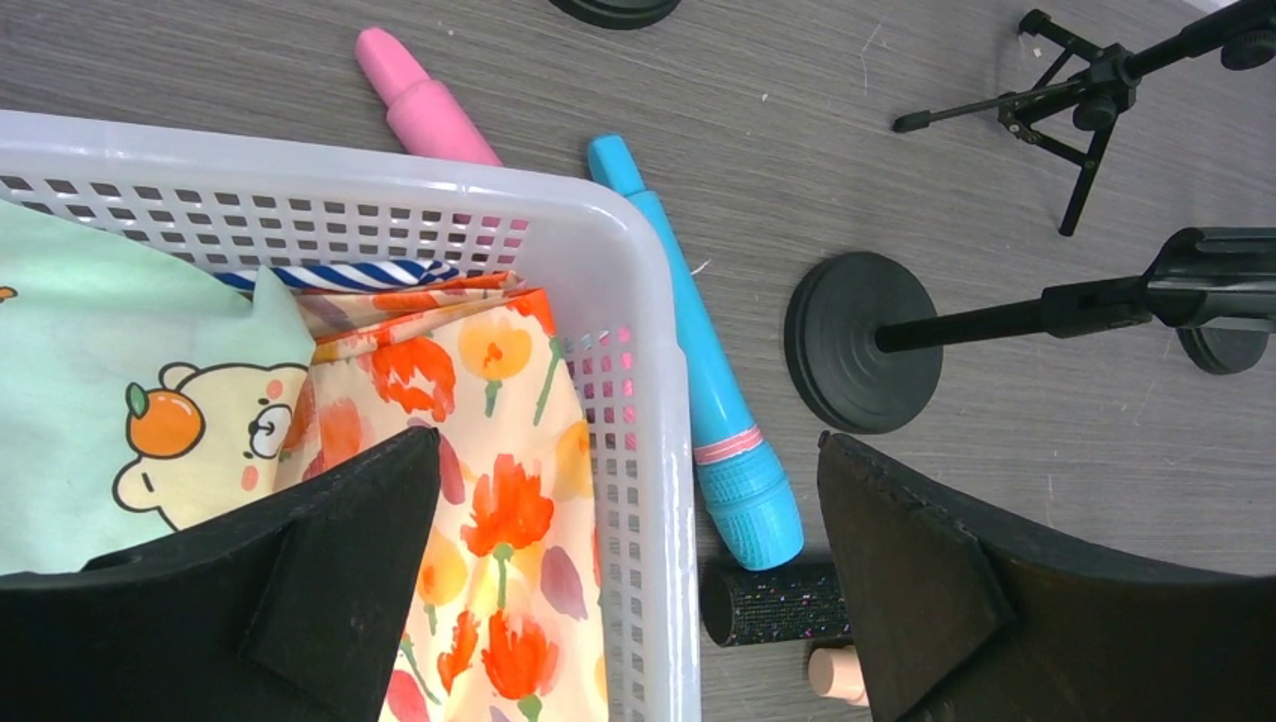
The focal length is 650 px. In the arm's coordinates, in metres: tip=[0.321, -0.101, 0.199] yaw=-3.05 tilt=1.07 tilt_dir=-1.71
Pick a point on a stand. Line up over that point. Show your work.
Stand: pixel (1237, 29)
Where the gripper would land: (524, 450)
Offset right in the image ≈ 0.340 m
Offset up in the image ≈ 0.215 m
Image right, in the arm's axes = (cos(yaw), sin(yaw)) = (cos(-3.05), sin(-3.05)) = (-0.996, -0.091)
Image up, in the arm's axes = (-sin(yaw), cos(yaw)) = (0.091, -0.996)
Move = offset right * image right + offset up * image up = 0.340 * (-0.996, -0.091) + 0.215 * (0.091, -0.996) = (-0.319, -0.245) m
Target = tip + move = (0.321, -0.101) + (-0.319, -0.245) = (0.002, -0.346) m
Length of the move = sqrt((-0.319)^2 + (-0.245)^2) = 0.402 m
Lined up before the move (within 0.02 m)? 0.402 >= 0.02, so no
